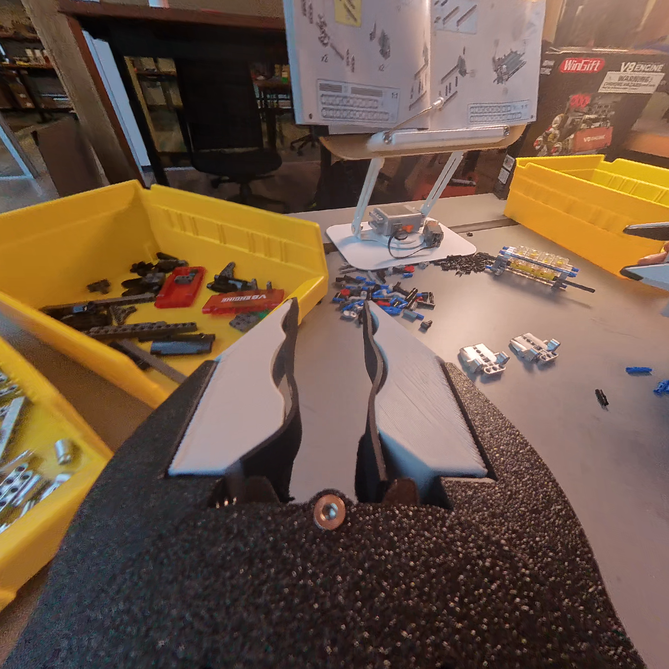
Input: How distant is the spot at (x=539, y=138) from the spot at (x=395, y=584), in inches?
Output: 31.8 inches
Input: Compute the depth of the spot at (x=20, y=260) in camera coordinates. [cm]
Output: 29.4 centimetres
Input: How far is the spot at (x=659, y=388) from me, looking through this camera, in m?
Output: 0.268 metres
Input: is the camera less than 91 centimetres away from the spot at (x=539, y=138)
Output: yep
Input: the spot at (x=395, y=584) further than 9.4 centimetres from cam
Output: nope
